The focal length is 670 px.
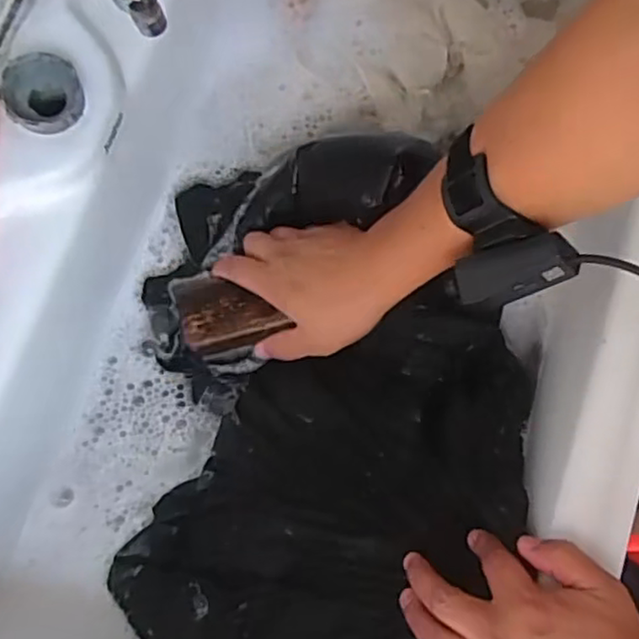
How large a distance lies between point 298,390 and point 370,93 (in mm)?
283

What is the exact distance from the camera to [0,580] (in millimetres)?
503

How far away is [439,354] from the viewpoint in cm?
52.2

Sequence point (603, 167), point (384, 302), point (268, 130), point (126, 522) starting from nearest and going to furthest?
1. point (603, 167)
2. point (384, 302)
3. point (126, 522)
4. point (268, 130)

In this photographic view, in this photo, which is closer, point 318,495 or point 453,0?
point 318,495

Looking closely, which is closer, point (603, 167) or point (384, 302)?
point (603, 167)

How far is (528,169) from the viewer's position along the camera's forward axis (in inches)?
14.55

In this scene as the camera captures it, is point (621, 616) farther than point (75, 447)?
No

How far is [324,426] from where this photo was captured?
20.24 inches

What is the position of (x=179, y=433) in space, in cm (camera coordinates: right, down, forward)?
(-11.3, 9.3, 55.5)

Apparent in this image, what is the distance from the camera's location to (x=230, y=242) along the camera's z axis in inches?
22.96

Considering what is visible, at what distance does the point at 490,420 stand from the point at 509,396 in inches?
1.11

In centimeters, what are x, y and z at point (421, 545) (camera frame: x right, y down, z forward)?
(7.3, 16.2, 46.8)

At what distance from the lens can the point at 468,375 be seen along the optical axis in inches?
20.51

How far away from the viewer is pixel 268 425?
0.52m

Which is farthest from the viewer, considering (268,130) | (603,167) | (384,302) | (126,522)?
(268,130)

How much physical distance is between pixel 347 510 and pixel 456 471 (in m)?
0.09

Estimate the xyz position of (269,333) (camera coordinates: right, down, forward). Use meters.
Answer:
(-0.039, 0.012, 0.540)

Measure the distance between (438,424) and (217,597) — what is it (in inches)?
8.04

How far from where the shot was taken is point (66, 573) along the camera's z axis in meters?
0.54

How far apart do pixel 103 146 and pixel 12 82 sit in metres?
0.07

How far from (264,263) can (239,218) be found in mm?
71

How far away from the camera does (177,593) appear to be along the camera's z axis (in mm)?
487
